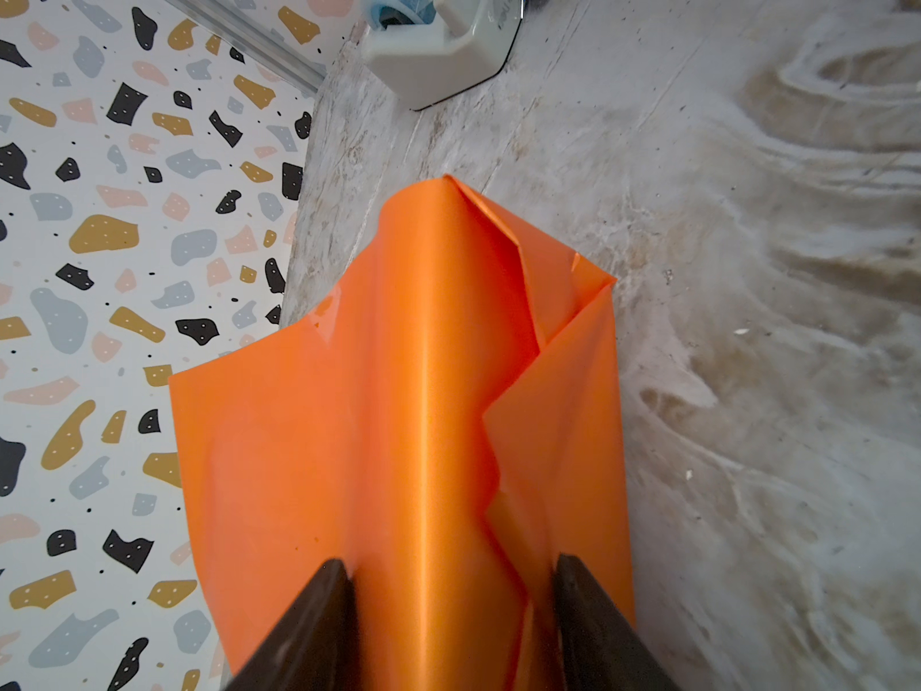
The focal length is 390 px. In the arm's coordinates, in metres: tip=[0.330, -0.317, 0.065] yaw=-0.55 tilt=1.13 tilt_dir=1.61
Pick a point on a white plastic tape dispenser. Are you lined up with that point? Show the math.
White plastic tape dispenser: at (435, 46)
Going straight down, the gripper lands at: (457, 579)
Gap right in the image: about -0.039 m
Gap up in the image: about 0.254 m
Image right, in the arm's axes = (cos(yaw), sin(yaw)) = (cos(-0.55), sin(-0.55)) = (0.853, -0.523)
Image up, in the arm's axes = (-sin(yaw), cos(yaw)) = (0.523, 0.853)
Move = gap right * image right + gap up * image up = -0.039 * (0.853, -0.523) + 0.254 * (0.523, 0.853) = (0.100, 0.237) m
New position = tip + move = (0.330, -0.317) + (0.100, 0.237) = (0.430, -0.080) m
Distance to move = sqrt(0.100^2 + 0.237^2) = 0.257 m
Lined up (within 0.02 m)? 0.257 >= 0.02, so no
